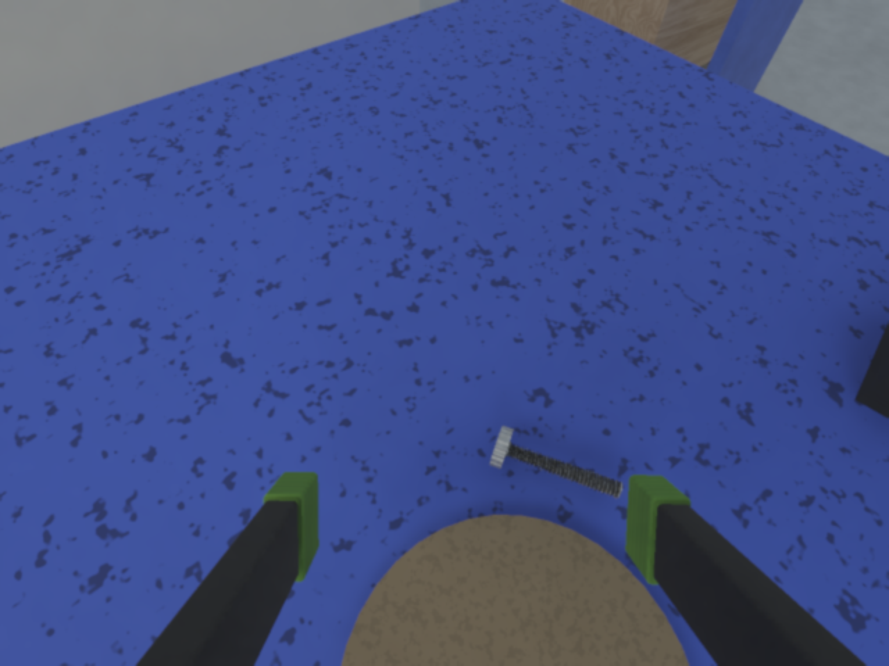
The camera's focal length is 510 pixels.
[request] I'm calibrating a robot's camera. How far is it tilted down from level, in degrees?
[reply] 54 deg.
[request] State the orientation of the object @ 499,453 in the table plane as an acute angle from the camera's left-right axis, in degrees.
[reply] 21 deg.
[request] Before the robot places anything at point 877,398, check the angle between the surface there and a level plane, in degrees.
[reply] 90 deg.
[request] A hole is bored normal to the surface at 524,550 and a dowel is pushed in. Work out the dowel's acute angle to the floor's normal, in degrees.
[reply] 0 deg.
